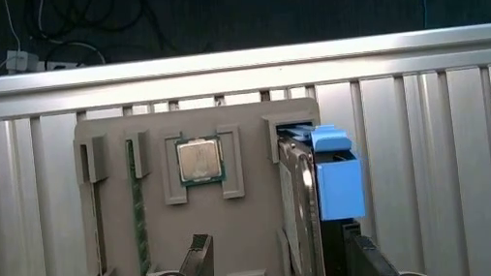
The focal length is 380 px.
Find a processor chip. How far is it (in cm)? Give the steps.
Pixel: (199, 158)
Edge pixels: (197, 138), (203, 182)
Size in pixels = √((203 − 197)² + (182 − 138)²) = 44 px
Real size ≈ 3.6 cm
Depth = focal length × real size / size in pixels = 380 × 3.6 / 44 = 31.1 cm
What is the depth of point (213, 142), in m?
0.312
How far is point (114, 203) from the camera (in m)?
0.319
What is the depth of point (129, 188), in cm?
29.3
